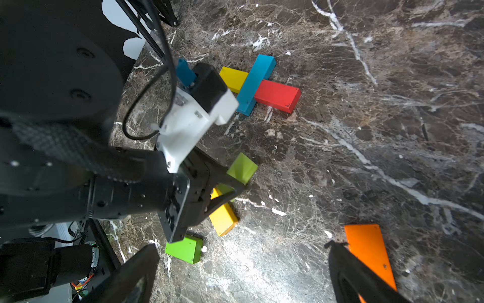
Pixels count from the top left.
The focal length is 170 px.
Expressed in the hand's own frame, the displacement to the long yellow block located at [234, 77] is 0.011 m to the left, 0.070 m up and 0.246 m forward.
To land the fingertips on the red block located at [279, 96], translate the gripper 0.054 m to the right, 0.051 m up and 0.184 m forward.
In the photo, the green block located at [185, 249] is found to the left of the gripper.
The fingertips would draw even with the green block located at [185, 249] after a forward move of 0.103 m.
The orange block located at [363, 235] sits 0.161 m from the camera.
